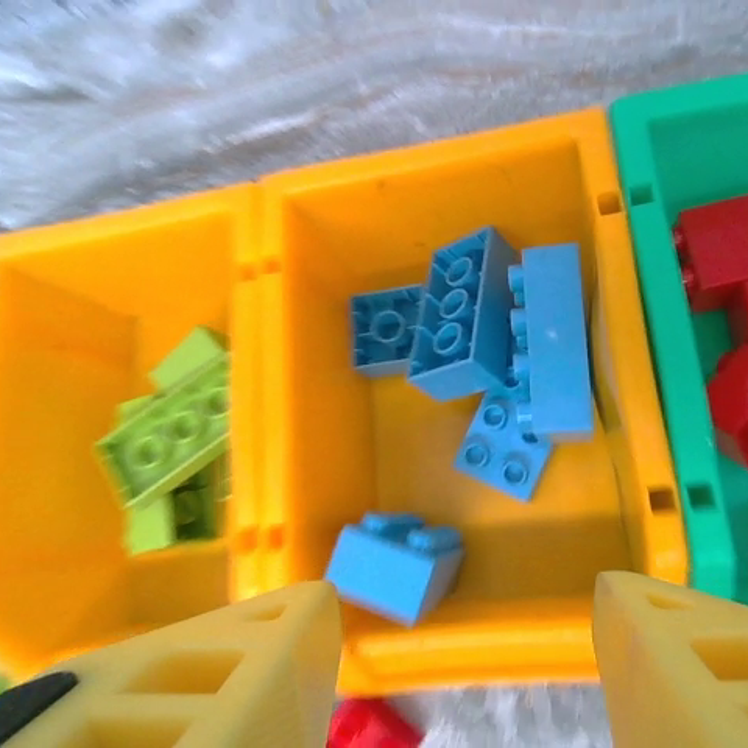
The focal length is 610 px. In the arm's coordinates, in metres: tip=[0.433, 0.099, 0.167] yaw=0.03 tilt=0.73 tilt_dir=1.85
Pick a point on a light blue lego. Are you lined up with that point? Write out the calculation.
Light blue lego: pixel (398, 566)
Where the gripper would land if it went straight down: (548, 561)
Gap right in the picture ~ -0.040 m
Gap up in the picture ~ 0.001 m
Picture right, in the arm's axes = (cos(yaw), sin(yaw)) = (cos(0.03), sin(0.03)) = (1.000, 0.030)
Picture up, in the arm's axes = (-sin(yaw), cos(yaw)) = (-0.030, 1.000)
Move = gap right * picture right + gap up * picture up = -0.040 * (1.000, 0.030) + 0.001 * (-0.030, 1.000) = (-0.040, 0.000) m
New position = tip + move = (0.433, 0.099) + (-0.040, 0.000) = (0.393, 0.099) m
Distance to move = sqrt((-0.040)**2 + 0.000**2) = 0.040 m
Lined up (within 0.02 m)? 0.040 >= 0.02, so no
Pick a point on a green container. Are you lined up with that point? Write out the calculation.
Green container: pixel (708, 141)
Where the gripper would land if it went straight down: (548, 561)
Gap right in the picture ~ 0.064 m
Gap up in the picture ~ 0.131 m
Picture right, in the arm's axes = (cos(yaw), sin(yaw)) = (cos(0.03), sin(0.03)) = (1.000, 0.030)
Picture up, in the arm's axes = (-sin(yaw), cos(yaw)) = (-0.030, 1.000)
Move = gap right * picture right + gap up * picture up = 0.064 * (1.000, 0.030) + 0.131 * (-0.030, 1.000) = (0.060, 0.133) m
New position = tip + move = (0.433, 0.099) + (0.060, 0.133) = (0.493, 0.232) m
Distance to move = sqrt(0.060**2 + 0.133**2) = 0.146 m
Lined up (within 0.02 m)? 0.146 >= 0.02, so no
